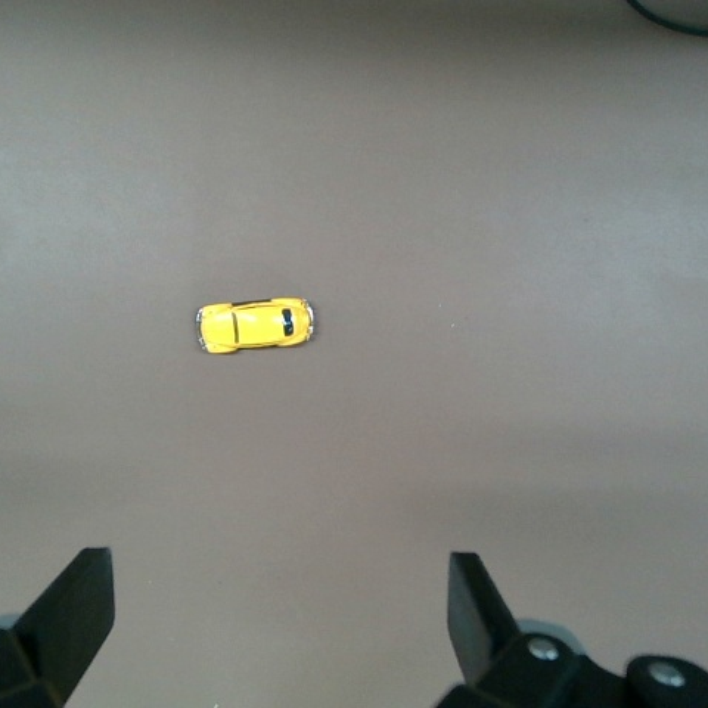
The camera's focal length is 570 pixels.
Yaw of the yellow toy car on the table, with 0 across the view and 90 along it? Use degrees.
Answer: Approximately 4 degrees.
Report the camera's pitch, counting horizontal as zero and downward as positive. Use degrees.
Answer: Approximately 84 degrees.
